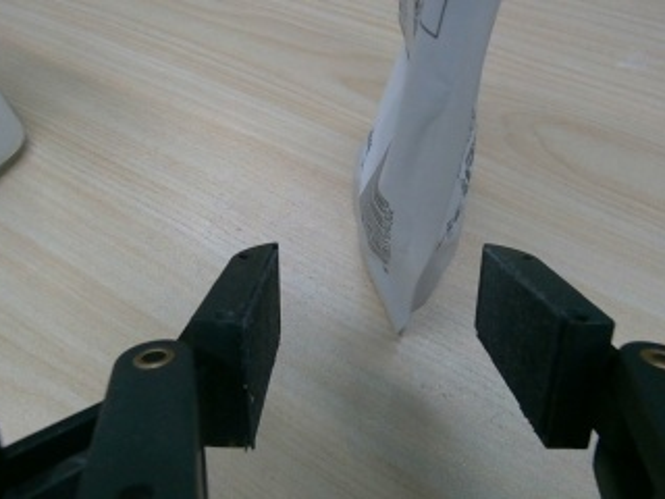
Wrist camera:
[INFO] distance between the pouch at pixel (427, 156) and the point at (98, 356) (inches): 4.3
[INFO] distance between the point at (383, 233) and the point at (50, 273) (inches): 4.4
[INFO] distance between the point at (560, 28) and the point at (296, 175) (inches): 6.8
[INFO] distance between the point at (414, 460) and the point at (200, 231) (inches): 3.9
[INFO] measured depth of the pouch at pixel (427, 156) (inches): 3.5
[INFO] the point at (560, 28) z-depth (inches): 9.2
